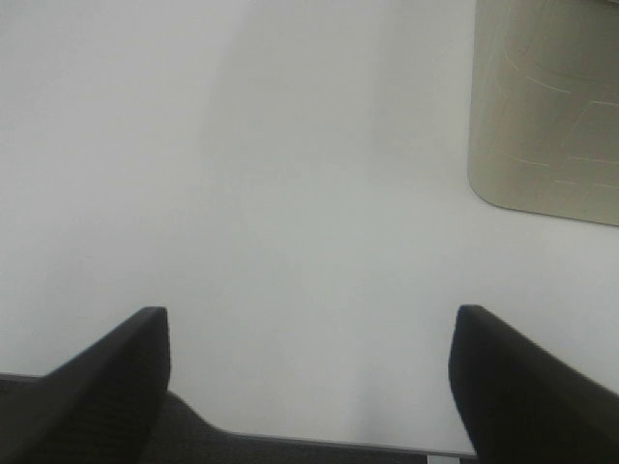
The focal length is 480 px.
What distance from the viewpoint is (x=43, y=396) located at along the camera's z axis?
3.05 inches

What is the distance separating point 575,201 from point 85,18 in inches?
20.03

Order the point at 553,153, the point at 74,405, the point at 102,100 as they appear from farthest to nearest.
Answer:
the point at 102,100
the point at 553,153
the point at 74,405

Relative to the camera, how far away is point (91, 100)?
458 millimetres

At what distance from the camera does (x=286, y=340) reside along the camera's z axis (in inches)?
13.11

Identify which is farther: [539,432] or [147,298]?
[147,298]

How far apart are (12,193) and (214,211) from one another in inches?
6.59

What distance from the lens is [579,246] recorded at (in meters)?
0.37

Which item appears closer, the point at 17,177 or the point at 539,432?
the point at 539,432

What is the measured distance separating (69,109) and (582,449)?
48.1cm

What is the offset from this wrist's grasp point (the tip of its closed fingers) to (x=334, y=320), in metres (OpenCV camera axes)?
(0.017, 0.043, 0.220)

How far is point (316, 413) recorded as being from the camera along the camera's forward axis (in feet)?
1.01

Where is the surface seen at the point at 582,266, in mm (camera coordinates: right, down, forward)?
(203, 38, 363)

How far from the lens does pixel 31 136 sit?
1.425ft

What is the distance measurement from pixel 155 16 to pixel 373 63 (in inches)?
9.55

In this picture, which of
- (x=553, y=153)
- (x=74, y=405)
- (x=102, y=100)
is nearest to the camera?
(x=74, y=405)

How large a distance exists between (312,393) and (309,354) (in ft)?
0.08

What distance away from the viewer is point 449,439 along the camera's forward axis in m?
0.30

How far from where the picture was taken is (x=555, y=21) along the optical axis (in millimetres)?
249

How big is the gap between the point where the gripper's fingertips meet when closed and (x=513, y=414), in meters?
0.05

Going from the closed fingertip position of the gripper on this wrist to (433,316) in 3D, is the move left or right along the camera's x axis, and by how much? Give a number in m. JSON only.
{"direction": "right", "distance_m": 0.087}

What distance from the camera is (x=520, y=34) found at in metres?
0.28

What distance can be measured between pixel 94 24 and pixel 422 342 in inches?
18.17

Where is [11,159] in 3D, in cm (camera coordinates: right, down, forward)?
(-25.7, -4.9, 42.1)

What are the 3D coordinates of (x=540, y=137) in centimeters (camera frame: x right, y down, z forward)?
(14.8, -5.0, 31.3)

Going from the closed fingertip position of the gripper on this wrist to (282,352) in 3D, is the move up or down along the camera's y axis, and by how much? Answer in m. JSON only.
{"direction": "down", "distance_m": 0.062}
